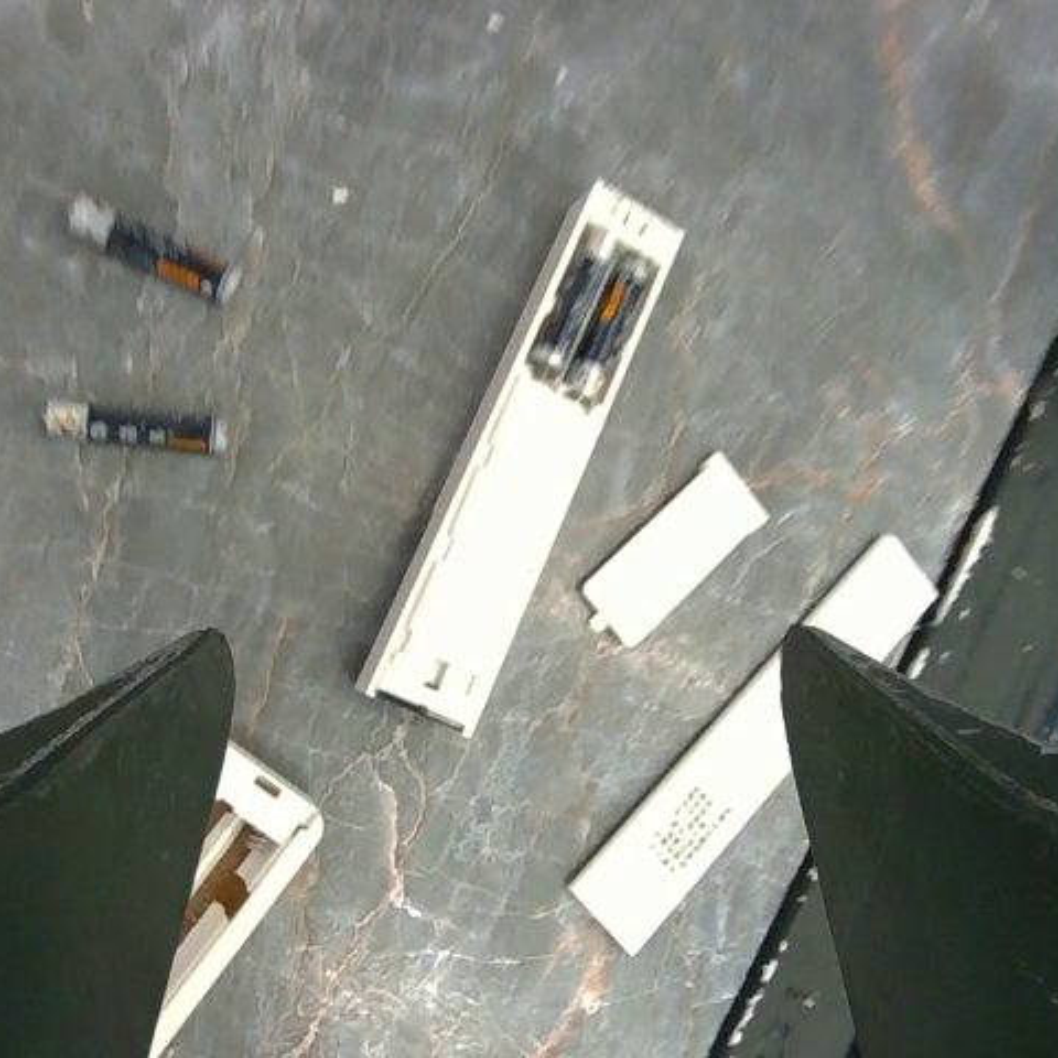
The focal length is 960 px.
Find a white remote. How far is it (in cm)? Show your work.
Pixel: (490, 519)
Edge pixels: (415, 708), (633, 199)
Apparent span = sqrt((633 - 415)**2 + (708 - 199)**2) = 554 px
True span ~ 14.8 cm
Depth = focal length * true span / apparent span = 960 * 14.8 / 554 = 25.6 cm
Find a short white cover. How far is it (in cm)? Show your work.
Pixel: (675, 549)
Edge pixels: (597, 629), (743, 482)
Apparent span = sqrt((743 - 597)**2 + (629 - 482)**2) = 207 px
True span ~ 6.4 cm
Depth = focal length * true span / apparent span = 960 * 6.4 / 207 = 29.7 cm
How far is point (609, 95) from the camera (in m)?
0.29
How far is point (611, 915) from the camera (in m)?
0.27
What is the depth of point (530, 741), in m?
0.27
